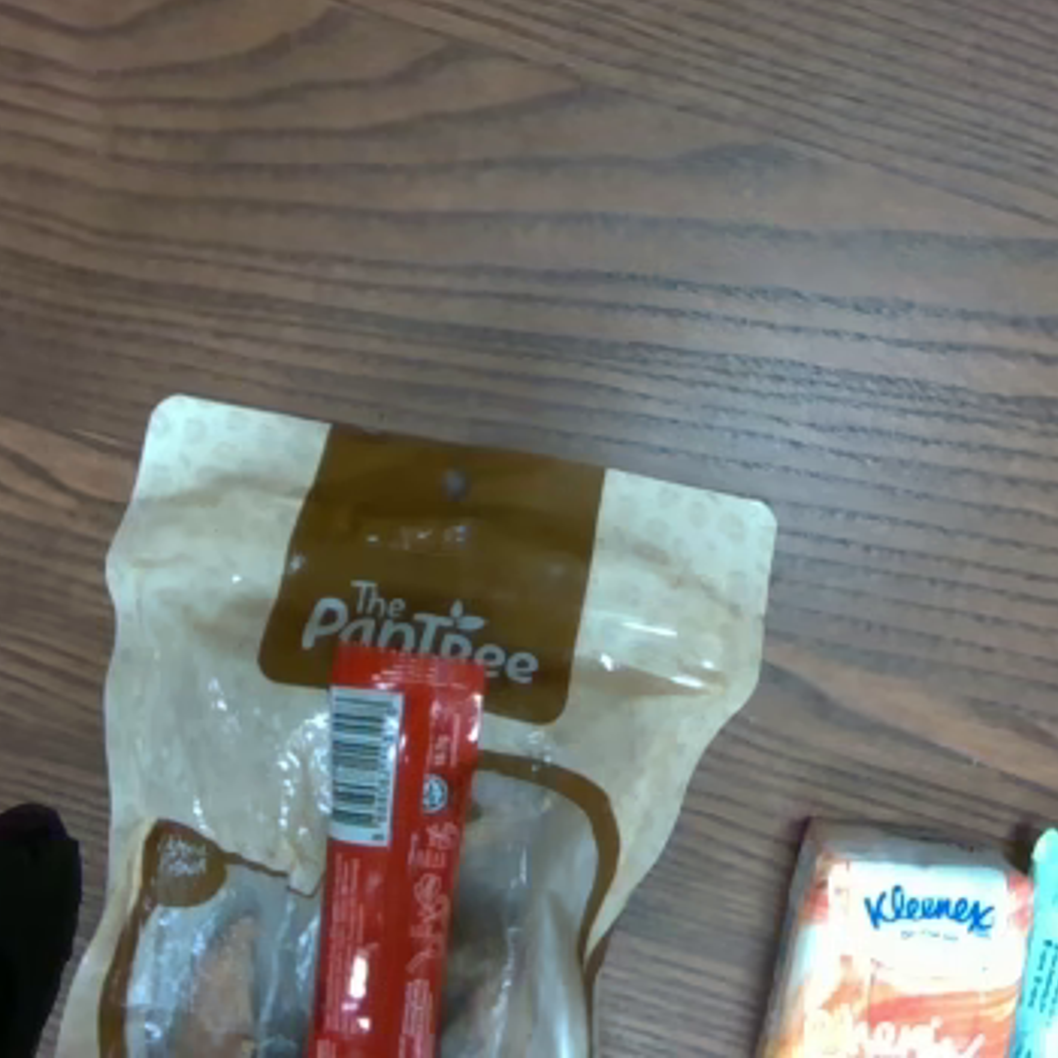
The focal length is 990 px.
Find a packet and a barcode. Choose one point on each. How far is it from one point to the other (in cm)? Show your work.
Packet: pixel (899, 971), depth ≈ 22.3 cm
Barcode: pixel (361, 708), depth ≈ 21.2 cm
Gap across the image ≈ 13.5 cm
Depth gap = 22.3 − 21.2 = 1.1 cm
Distance = √(gap across the image² + depth gap²) = √(13.5² + 1.1²) = 13.5 cm
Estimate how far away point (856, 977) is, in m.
0.224
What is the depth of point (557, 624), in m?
0.225
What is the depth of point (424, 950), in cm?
21.0
